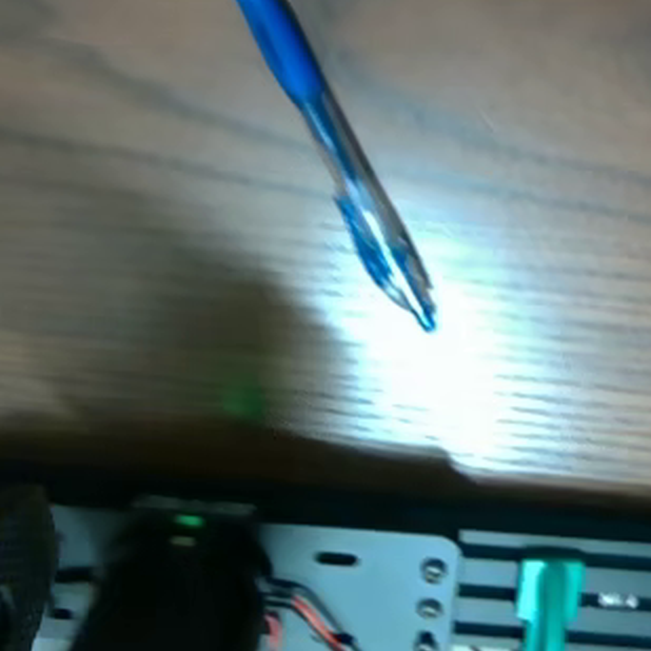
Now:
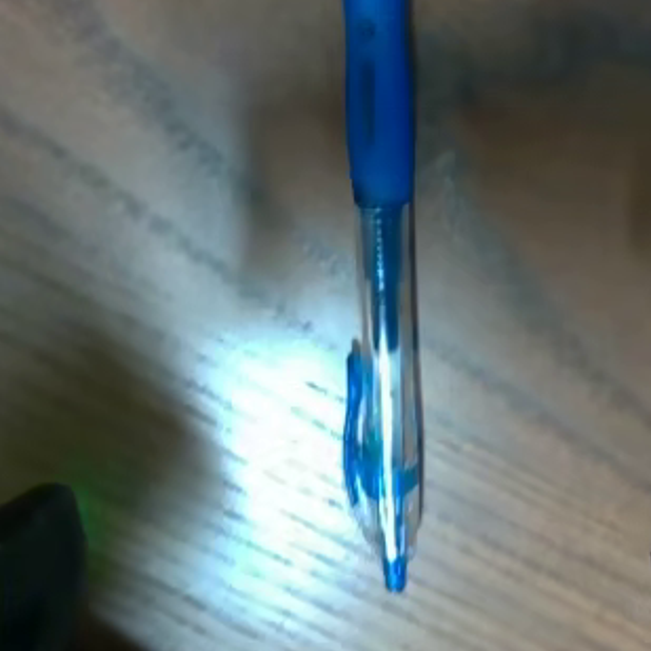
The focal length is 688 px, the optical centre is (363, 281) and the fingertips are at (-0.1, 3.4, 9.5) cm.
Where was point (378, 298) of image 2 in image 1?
[332, 155]
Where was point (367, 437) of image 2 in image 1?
[367, 240]
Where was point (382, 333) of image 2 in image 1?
[343, 174]
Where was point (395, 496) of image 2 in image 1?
[399, 269]
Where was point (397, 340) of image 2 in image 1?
[355, 174]
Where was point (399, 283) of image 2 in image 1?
[340, 141]
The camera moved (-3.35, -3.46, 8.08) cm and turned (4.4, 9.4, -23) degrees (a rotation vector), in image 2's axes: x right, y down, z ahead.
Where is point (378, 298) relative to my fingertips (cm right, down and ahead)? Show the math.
Match in image 1: (332, 155)
Lens distortion: small
Without the rotation = (332, 155) rotated by (-4.4, -9.4, 23) degrees = (263, 182)
Disparity in y = 182 - 298 = -116 px
Pixels from centre = 182 - 281 = -99 px
Depth = (focal length * move down - pixels from centre * move ahead) / disparity = (688 * (-3.46) - (-99) * 8.08) / (-116) = (-2380.48 - (-799.92)) / (-116) = -1580.56 / (-116) = 13.6 cm
Right of the camera = (x - centre x) * depth / focal length = (378 - 363) * 13.6 / 688 = 0.3 cm
Down from the camera = (y - centre y) * depth / focal length = (298 - 281) * 13.6 / 688 = 0.3 cm
Offset = (right, down, depth) - fingertips = (0.3, 0.3, 13.6) - (-0.1, 3.4, 9.5) = (0.4, -3.1, 4.1) cm
Would closing now pinch that exact spot? no
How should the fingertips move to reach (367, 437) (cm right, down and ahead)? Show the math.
Match in image 1: (367, 240)
Lens distortion: small
Without the rotation = (367, 240) rotated by (-4.4, -9.4, 23) degrees = (262, 274)
Disparity in y = 274 - 437 = -163 px
Pixels from centre = 274 - 281 = -7 px
Depth = (focal length * move down - pixels from centre * move ahead) / disparity = (688 * (-3.46) - (-7) * 8.08) / (-163) = (-2380.48 - (-56.56)) / (-163) = -2323.92 / (-163) = 14.3 cm
Right of the camera = (x - centre x) * depth / focal length = (367 - 363) * 14.3 / 688 = 0.1 cm
Down from the camera = (y - centre y) * depth / focal length = (437 - 281) * 14.3 / 688 = 3.2 cm
Offset = (right, down, depth) - fingertips = (0.1, 3.2, 14.3) - (-0.1, 3.4, 9.5) = (0.2, -0.2, 4.8) cm
Would closing now pinch that exact spot? no
